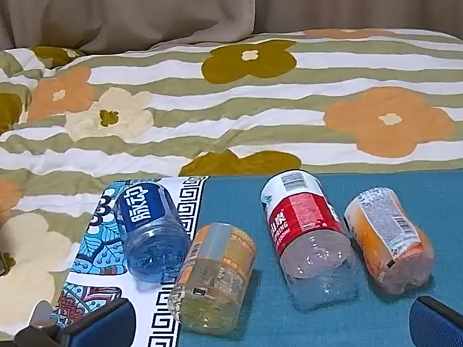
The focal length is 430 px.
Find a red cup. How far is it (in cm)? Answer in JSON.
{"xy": [310, 238], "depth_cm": 34.9}
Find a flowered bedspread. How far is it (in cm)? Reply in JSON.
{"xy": [281, 94], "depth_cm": 100.2}
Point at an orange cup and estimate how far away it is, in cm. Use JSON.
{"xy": [388, 237], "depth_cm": 34.2}
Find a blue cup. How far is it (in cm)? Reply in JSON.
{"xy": [151, 231], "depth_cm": 36.1}
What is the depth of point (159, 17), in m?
1.325
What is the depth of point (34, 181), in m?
0.848
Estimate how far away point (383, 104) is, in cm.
94.5
